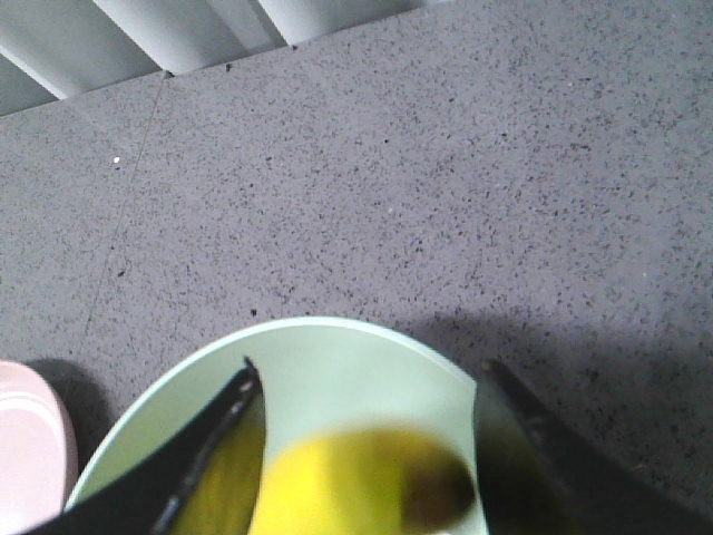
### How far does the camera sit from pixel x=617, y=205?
~27.9 centimeters

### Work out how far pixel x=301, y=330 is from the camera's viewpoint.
~20.8 centimeters

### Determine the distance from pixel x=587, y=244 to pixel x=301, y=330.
~15.7 centimeters

